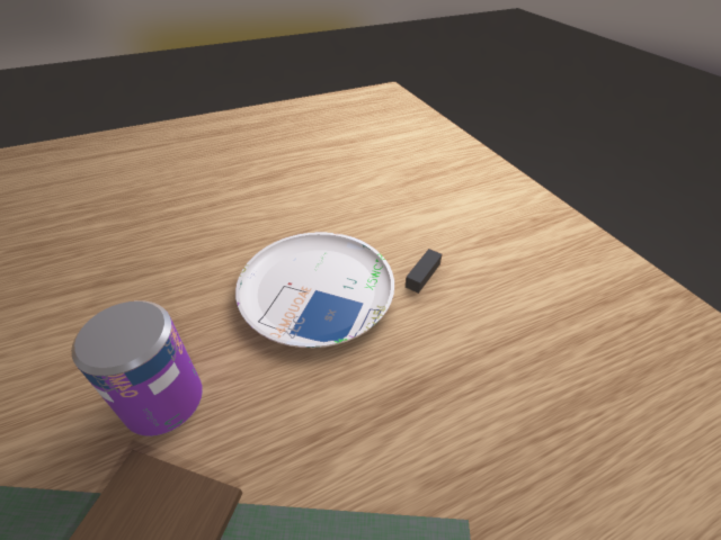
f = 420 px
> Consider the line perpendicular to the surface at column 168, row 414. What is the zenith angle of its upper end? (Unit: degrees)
90
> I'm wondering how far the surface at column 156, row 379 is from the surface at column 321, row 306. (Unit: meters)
0.20
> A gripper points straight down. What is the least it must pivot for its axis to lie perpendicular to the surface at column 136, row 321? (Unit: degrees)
0
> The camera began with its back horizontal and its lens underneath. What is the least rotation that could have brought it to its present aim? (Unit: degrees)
46
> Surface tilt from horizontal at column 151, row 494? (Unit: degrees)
0
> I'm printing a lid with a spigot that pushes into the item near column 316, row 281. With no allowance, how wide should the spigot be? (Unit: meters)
0.18
